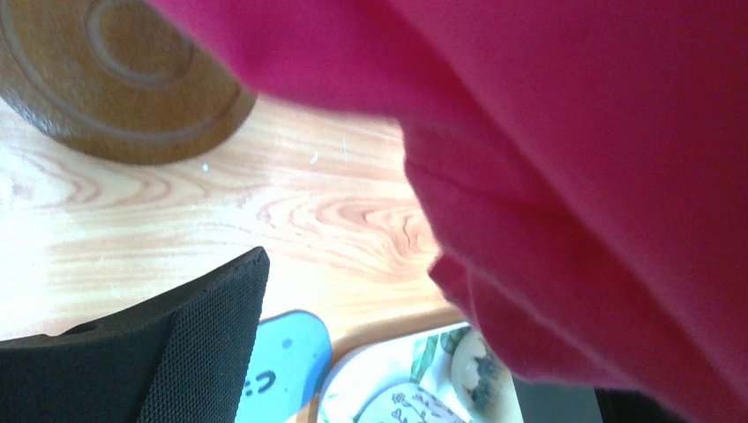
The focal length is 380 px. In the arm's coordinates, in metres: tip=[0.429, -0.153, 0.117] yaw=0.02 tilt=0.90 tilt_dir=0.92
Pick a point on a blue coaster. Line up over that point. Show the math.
Blue coaster: at (292, 354)
Spot straight below the gripper: (274, 216)
Offset right in the picture ~ 0.009 m
Offset up in the picture ~ -0.098 m
Picture right, in the arm's axes = (cos(yaw), sin(yaw)) = (cos(0.02), sin(0.02)) = (1.000, 0.020)
Picture up, in the arm's axes = (-sin(yaw), cos(yaw)) = (-0.020, 1.000)
Move = offset right * picture right + offset up * picture up = 0.009 * (1.000, 0.020) + (-0.098) * (-0.020, 1.000) = (0.011, -0.098) m
Target = tip + move = (0.429, -0.153) + (0.011, -0.098) = (0.440, -0.251) m
Distance to move = sqrt(0.011**2 + (-0.098)**2) = 0.099 m
Lined up already (within 0.02 m)? 0.099 >= 0.02, so no
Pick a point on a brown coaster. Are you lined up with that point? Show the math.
Brown coaster: at (110, 81)
Spot straight below the gripper: (274, 216)
Offset right in the picture ~ -0.075 m
Offset up in the picture ~ 0.071 m
Picture right, in the arm's axes = (cos(yaw), sin(yaw)) = (cos(0.02), sin(0.02)) = (1.000, 0.020)
Picture up, in the arm's axes = (-sin(yaw), cos(yaw)) = (-0.020, 1.000)
Move = offset right * picture right + offset up * picture up = -0.075 * (1.000, 0.020) + 0.071 * (-0.020, 1.000) = (-0.076, 0.069) m
Target = tip + move = (0.429, -0.153) + (-0.076, 0.069) = (0.353, -0.084) m
Distance to move = sqrt((-0.076)**2 + 0.069**2) = 0.103 m
Lined up (within 0.02 m)? 0.103 >= 0.02, so no
